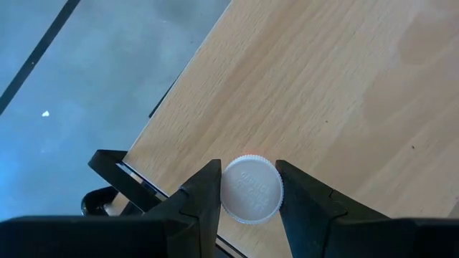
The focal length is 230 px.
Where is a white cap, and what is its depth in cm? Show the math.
Location: (250, 188)
Edges: (252, 155), (252, 223)
Size in the image = 223 - 155 = 68 px
True size ≈ 2.7 cm
Distance = focal length × true size / size in the image = 230 × 2.7 / 68 = 9.1 cm
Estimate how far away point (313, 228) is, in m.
0.069
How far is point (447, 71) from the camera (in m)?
0.145
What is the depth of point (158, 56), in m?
1.319
